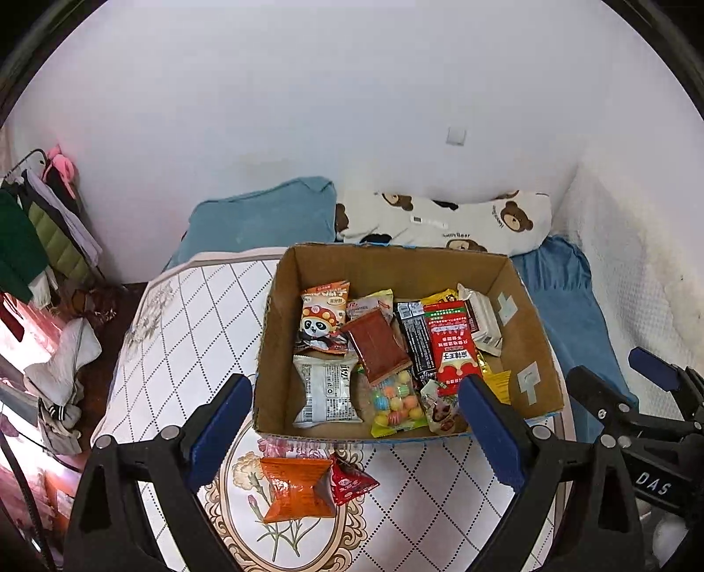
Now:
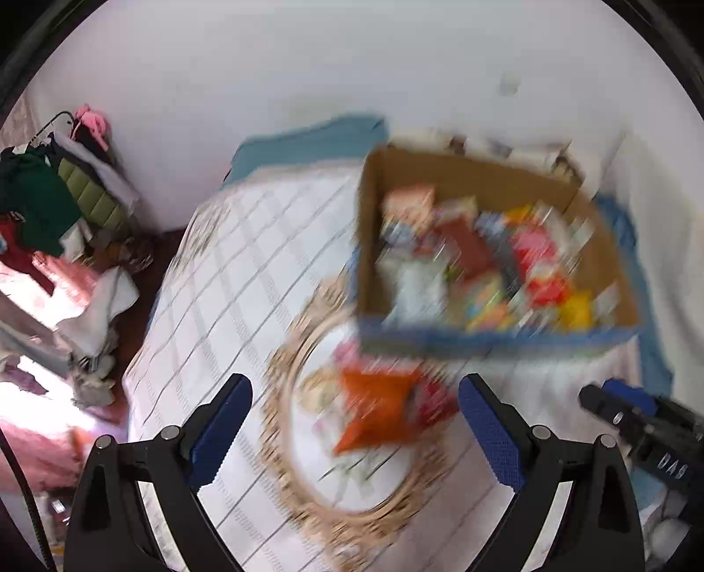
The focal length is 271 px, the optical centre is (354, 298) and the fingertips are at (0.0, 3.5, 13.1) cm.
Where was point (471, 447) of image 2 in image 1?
[386, 520]
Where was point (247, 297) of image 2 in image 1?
[188, 385]
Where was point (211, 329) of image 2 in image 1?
[160, 412]
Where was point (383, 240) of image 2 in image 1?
[301, 336]
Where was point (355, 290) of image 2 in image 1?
[256, 407]
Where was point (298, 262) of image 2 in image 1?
[230, 355]
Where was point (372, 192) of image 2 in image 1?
[287, 290]
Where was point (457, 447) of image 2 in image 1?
[372, 520]
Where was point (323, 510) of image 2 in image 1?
[262, 566]
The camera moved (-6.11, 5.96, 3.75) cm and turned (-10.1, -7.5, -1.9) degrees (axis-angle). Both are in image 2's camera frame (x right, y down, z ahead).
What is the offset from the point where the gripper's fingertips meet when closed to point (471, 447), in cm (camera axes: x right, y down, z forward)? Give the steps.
Match in image 1: (386, 520)
Lens distortion: too large to triangulate
Depth by eye: about 24.1 cm
Right of the camera: about 12.8 cm
Down from the camera: about 16.2 cm
Offset = (right, down, depth) - fingertips = (12.8, 16.2, 24.1) - (0.0, 3.5, 13.1) = (12.8, 12.7, 11.0) cm
Would the fingertips close on that exact spot? no
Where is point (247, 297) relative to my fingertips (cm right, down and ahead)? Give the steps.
Match in image 1: (188, 385)
Lens distortion: too large to triangulate
Depth by eye: about 33.2 cm
Right of the camera: about -13.8 cm
Down from the camera: about -0.1 cm
Offset = (right, down, depth) - fingertips = (-13.8, -0.1, 33.2) - (0.0, 3.5, 13.1) = (-13.8, -3.6, 20.1) cm
Would the fingertips close on that exact spot? no
